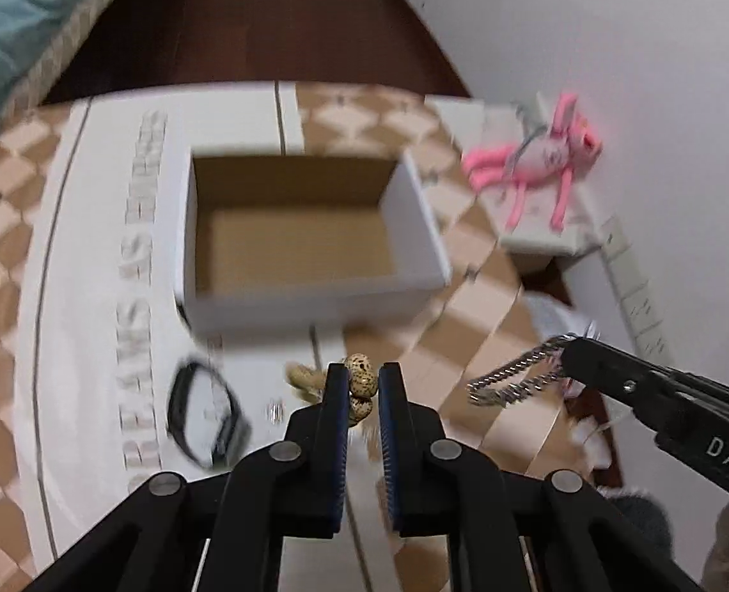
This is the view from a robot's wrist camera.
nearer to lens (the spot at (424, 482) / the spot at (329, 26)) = spot at (424, 482)
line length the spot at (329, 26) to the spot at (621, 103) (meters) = 1.174
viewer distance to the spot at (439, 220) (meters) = 0.384
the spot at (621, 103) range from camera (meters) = 0.641
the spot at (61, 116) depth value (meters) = 0.309
